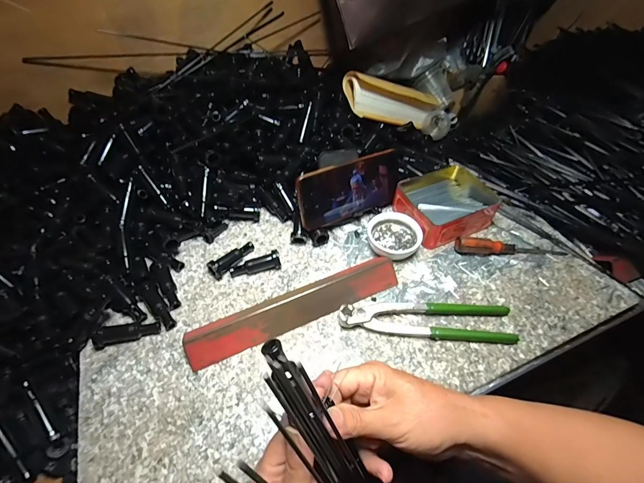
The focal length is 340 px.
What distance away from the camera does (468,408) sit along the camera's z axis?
0.256 m

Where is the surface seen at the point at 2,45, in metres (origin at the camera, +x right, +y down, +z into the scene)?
(-0.444, -0.272, 0.469)

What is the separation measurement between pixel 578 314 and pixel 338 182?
0.341 metres

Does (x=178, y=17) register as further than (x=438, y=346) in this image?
Yes

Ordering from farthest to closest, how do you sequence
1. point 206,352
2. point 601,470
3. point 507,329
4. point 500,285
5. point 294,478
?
1. point 500,285
2. point 507,329
3. point 206,352
4. point 601,470
5. point 294,478

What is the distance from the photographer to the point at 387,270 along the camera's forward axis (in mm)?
427

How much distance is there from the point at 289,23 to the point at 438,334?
572 mm

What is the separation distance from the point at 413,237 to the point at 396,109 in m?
0.284

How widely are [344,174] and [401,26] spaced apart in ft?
0.930

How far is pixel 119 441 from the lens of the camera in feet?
1.045

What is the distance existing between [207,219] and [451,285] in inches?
13.66

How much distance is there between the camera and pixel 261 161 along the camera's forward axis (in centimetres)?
49.2

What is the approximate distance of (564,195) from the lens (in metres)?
0.511

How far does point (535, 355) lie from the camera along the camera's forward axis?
376 millimetres

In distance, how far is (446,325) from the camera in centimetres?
39.8

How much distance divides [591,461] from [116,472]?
39.8 cm

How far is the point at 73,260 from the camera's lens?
423 mm

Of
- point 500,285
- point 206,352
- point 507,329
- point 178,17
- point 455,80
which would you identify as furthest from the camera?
point 455,80

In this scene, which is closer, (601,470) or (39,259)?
(601,470)

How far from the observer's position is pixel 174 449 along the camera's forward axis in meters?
0.314

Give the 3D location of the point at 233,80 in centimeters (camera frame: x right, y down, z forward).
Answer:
(-13.1, -23.9, 50.1)

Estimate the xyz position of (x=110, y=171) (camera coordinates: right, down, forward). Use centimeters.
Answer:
(-29.5, -9.8, 47.0)

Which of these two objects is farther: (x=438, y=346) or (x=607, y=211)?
(x=607, y=211)
